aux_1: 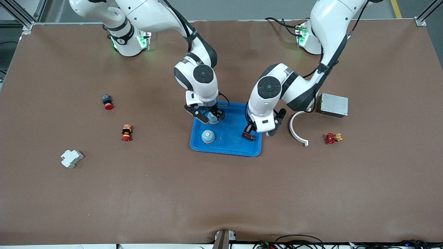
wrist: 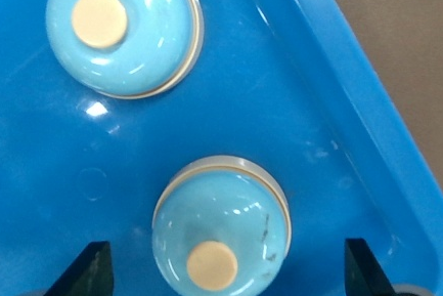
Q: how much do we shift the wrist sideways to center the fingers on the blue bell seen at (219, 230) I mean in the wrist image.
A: Left 0.3 cm
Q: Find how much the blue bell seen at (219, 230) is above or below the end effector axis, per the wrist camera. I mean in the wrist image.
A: Up 0.9 cm
